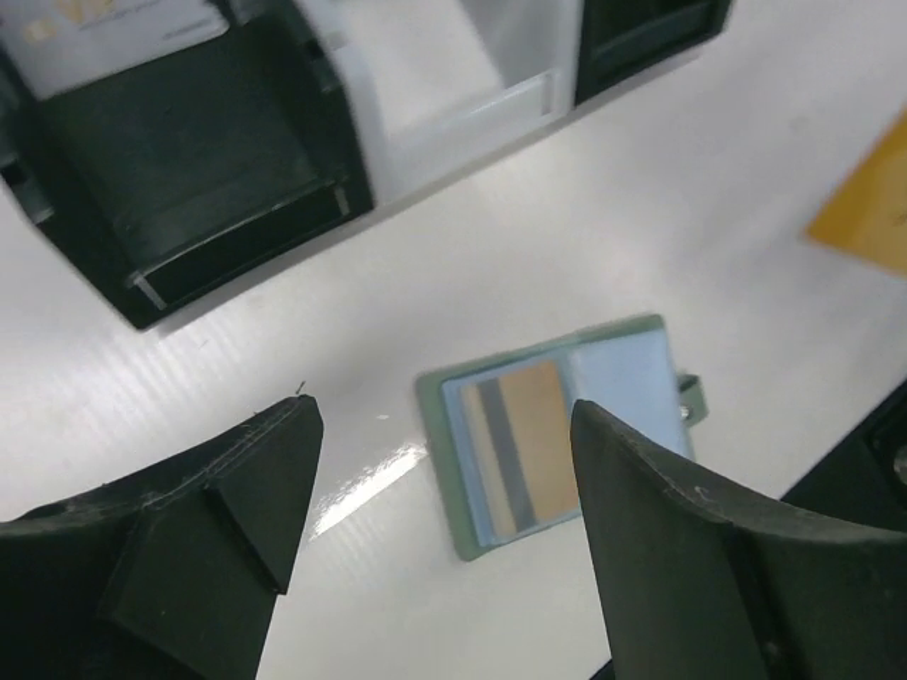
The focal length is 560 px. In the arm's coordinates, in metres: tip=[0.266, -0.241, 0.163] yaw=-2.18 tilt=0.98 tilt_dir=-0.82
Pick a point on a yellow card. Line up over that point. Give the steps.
Yellow card: pixel (865, 220)
Going straight down, the gripper lands at: (368, 391)
Error right in the picture ≈ 0.351 m
Error up in the picture ≈ 0.121 m
Picture right, in the arm's axes = (cos(yaw), sin(yaw)) = (cos(-2.18), sin(-2.18)) = (-0.572, -0.820)
Picture up, in the arm's axes = (-sin(yaw), cos(yaw)) = (0.820, -0.572)
Move = error right * picture right + error up * picture up = 0.351 * (-0.572, -0.820) + 0.121 * (0.820, -0.572) = (-0.102, -0.357) m
Goal = tip + move = (0.266, -0.241) + (-0.102, -0.357) = (0.164, -0.598) m
Distance to move = sqrt((-0.102)^2 + (-0.357)^2) = 0.371 m
Lined up before the move (within 0.02 m)? 0.371 >= 0.02, so no
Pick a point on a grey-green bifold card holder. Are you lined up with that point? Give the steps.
Grey-green bifold card holder: pixel (496, 411)
Going straight down, the gripper lands at: (368, 391)
Error right in the picture ≈ 0.068 m
Error up in the picture ≈ -0.011 m
Picture right, in the arm's axes = (cos(yaw), sin(yaw)) = (cos(-2.18), sin(-2.18)) = (-0.572, -0.820)
Picture up, in the arm's axes = (-sin(yaw), cos(yaw)) = (0.820, -0.572)
Move = error right * picture right + error up * picture up = 0.068 * (-0.572, -0.820) + (-0.011) * (0.820, -0.572) = (-0.048, -0.049) m
Goal = tip + move = (0.266, -0.241) + (-0.048, -0.049) = (0.218, -0.290) m
Distance to move = sqrt((-0.048)^2 + (-0.049)^2) = 0.069 m
Lined up (within 0.02 m)? 0.069 >= 0.02, so no
